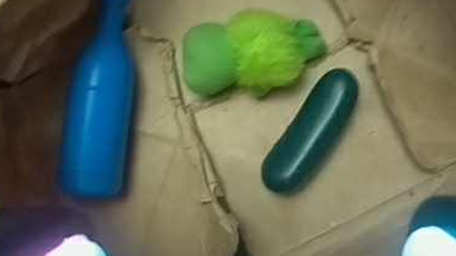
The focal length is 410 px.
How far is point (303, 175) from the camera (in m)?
0.204
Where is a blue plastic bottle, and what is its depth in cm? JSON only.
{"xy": [96, 123], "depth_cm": 20.3}
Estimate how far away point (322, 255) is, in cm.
21.0
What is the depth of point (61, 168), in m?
0.202
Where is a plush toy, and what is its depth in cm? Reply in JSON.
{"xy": [258, 52], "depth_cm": 19.9}
